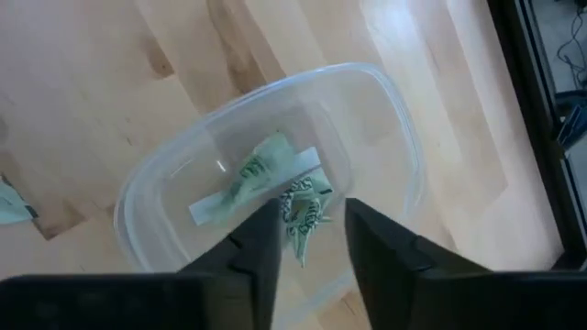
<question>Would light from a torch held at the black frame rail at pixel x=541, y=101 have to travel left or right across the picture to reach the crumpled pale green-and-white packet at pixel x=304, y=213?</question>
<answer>left</answer>
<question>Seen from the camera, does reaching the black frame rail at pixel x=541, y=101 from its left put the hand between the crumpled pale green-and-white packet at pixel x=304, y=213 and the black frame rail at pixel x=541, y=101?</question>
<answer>yes</answer>
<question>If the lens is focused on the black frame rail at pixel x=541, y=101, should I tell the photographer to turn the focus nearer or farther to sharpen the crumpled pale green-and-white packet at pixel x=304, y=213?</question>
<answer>nearer</answer>
